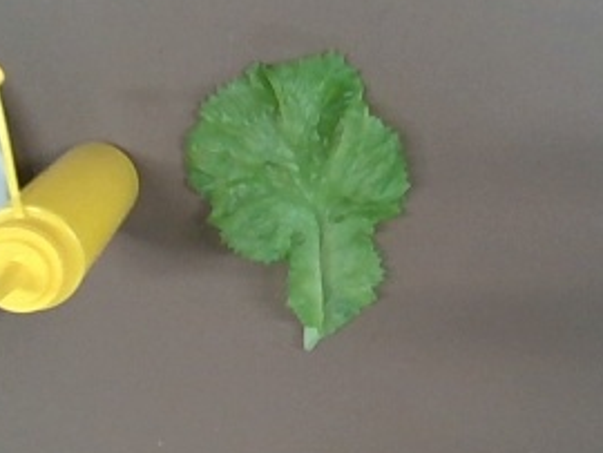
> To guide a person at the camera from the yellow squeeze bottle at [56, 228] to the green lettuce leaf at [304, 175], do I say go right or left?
right
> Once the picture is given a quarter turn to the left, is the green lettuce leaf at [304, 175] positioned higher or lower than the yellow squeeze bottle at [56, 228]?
higher
